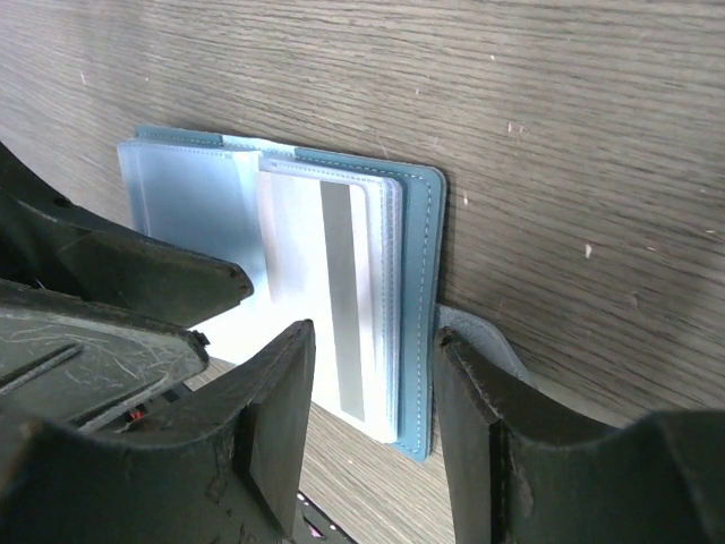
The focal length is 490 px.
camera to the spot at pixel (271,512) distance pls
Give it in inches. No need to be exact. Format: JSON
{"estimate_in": 4}
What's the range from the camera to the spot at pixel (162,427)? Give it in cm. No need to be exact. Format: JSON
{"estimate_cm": 7}
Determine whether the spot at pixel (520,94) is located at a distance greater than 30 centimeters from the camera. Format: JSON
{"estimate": false}
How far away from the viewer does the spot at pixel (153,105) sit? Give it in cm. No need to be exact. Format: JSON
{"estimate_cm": 23}
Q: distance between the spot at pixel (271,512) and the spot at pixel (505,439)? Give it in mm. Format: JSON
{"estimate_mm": 51}
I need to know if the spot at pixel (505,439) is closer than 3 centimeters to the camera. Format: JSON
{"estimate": false}
